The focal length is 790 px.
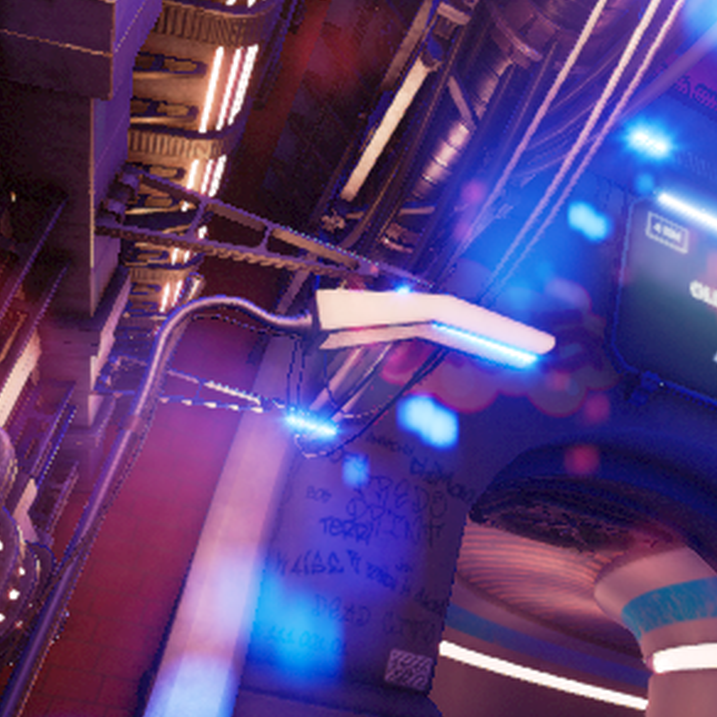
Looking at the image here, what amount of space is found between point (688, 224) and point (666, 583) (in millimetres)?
15139

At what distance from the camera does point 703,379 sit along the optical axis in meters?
20.3

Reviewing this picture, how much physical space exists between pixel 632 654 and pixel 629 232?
162 feet

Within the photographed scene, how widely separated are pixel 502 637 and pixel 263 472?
146 feet

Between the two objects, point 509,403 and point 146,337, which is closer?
point 146,337

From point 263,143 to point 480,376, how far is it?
8736 mm

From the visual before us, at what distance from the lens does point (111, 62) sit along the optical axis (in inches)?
179

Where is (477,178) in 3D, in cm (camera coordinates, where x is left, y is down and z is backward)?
(-177, -264, -1114)

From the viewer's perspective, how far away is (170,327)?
3.87 meters

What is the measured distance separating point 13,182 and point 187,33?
1.76m

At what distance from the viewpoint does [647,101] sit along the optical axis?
5.93 m

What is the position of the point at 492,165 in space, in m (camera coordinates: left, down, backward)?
(-1.56, -2.22, -8.73)

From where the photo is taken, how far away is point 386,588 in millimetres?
17162

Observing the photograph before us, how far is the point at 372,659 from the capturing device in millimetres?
16684

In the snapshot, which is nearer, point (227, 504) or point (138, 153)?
point (138, 153)

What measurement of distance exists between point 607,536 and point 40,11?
1124 inches

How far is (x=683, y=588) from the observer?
28780 millimetres

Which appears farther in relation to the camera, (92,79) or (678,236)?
(678,236)

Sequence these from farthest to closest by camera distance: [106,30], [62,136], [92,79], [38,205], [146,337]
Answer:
[146,337], [38,205], [62,136], [92,79], [106,30]

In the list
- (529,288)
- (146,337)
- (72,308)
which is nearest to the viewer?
(72,308)

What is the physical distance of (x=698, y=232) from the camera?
72.0 ft

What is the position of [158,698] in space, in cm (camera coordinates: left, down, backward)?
(263, 474, -1228)

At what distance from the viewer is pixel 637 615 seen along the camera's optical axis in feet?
116
